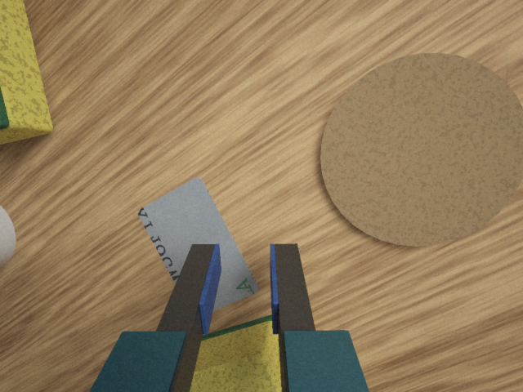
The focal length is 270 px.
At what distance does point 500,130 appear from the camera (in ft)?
0.45

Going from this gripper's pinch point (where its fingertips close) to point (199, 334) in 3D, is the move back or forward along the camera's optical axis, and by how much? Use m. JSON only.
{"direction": "back", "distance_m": 0.040}

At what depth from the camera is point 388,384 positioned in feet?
0.56

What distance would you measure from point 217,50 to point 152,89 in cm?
4.9

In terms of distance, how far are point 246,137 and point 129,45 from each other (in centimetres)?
9.7

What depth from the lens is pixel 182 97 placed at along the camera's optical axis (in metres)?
0.17

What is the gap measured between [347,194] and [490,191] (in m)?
0.07

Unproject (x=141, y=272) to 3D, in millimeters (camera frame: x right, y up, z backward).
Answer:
(-86, -55, -194)

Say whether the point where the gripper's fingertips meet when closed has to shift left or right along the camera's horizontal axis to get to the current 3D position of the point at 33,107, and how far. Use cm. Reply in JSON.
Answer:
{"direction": "left", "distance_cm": 14.2}

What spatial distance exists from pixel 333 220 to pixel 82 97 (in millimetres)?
187

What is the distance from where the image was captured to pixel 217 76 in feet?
0.55

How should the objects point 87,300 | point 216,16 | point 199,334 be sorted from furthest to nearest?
point 87,300 → point 216,16 → point 199,334

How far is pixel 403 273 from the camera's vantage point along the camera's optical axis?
0.16 meters

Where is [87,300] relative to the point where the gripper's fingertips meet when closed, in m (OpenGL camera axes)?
(-0.125, -0.047, -0.057)

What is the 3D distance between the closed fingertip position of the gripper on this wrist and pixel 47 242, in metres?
0.17

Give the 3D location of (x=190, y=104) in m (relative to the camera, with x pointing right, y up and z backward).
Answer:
(-0.045, 0.058, -0.172)

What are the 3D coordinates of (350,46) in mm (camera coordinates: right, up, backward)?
(49, 83, -150)

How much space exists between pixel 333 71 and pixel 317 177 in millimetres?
61

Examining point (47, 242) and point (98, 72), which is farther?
point (47, 242)

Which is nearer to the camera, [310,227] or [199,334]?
[199,334]

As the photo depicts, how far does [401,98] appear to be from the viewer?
0.14 m

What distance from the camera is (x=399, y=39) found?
0.14 m

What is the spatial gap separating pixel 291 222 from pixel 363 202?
0.144 ft

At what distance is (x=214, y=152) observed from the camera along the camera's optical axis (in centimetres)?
17.3

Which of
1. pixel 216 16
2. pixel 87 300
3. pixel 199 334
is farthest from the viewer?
pixel 87 300

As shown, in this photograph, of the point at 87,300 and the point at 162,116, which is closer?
the point at 162,116

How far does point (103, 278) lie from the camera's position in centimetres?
20.1
